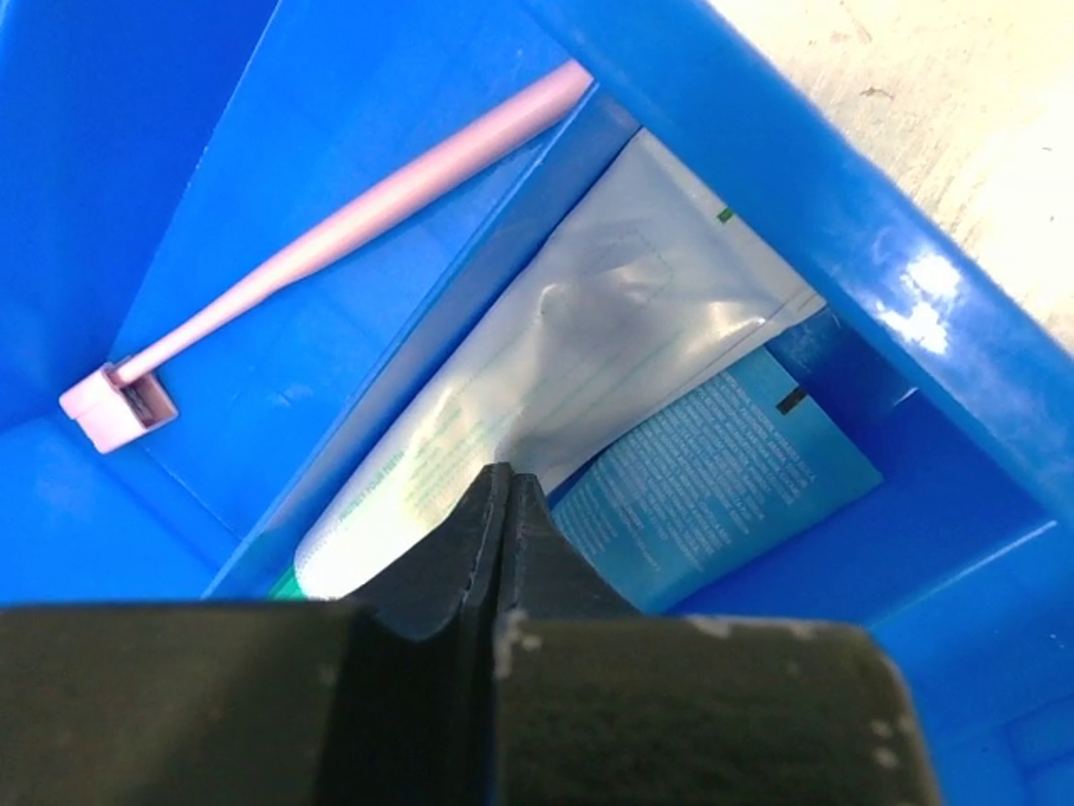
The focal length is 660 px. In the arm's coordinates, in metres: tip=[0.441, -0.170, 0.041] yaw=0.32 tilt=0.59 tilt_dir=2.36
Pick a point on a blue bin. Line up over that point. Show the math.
Blue bin: at (180, 135)
Where the gripper would land: (542, 444)
Offset right in the picture ≈ -0.092 m
Offset up in the picture ≈ 0.076 m
Picture right, in the arm's axes = (cos(yaw), sin(yaw)) = (cos(0.32), sin(0.32)) = (0.949, 0.315)
Picture up, in the arm's axes = (-sin(yaw), cos(yaw)) = (-0.315, 0.949)
Move = offset right × picture right + offset up × picture up = -0.092 × (0.949, 0.315) + 0.076 × (-0.315, 0.949) = (-0.111, 0.043) m
Goal = tip + move = (0.441, -0.170) + (-0.111, 0.043) = (0.330, -0.127) m
Distance to move = √((-0.111)² + 0.043²) = 0.119 m
Lined up to begin with (within 0.02 m)? 0.119 ≥ 0.02, so no
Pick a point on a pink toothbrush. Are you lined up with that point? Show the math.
Pink toothbrush: at (121, 402)
Where the gripper would land: (542, 444)
Offset right in the picture ≈ -0.119 m
Offset up in the picture ≈ 0.006 m
Picture right, in the arm's axes = (cos(yaw), sin(yaw)) = (cos(0.32), sin(0.32)) = (0.949, 0.315)
Picture up, in the arm's axes = (-sin(yaw), cos(yaw)) = (-0.315, 0.949)
Move = offset right × picture right + offset up × picture up = -0.119 × (0.949, 0.315) + 0.006 × (-0.315, 0.949) = (-0.115, -0.032) m
Goal = tip + move = (0.441, -0.170) + (-0.115, -0.032) = (0.326, -0.202) m
Distance to move = √((-0.115)² + (-0.032)²) = 0.119 m
Lined up (within 0.02 m)? 0.119 ≥ 0.02, so no
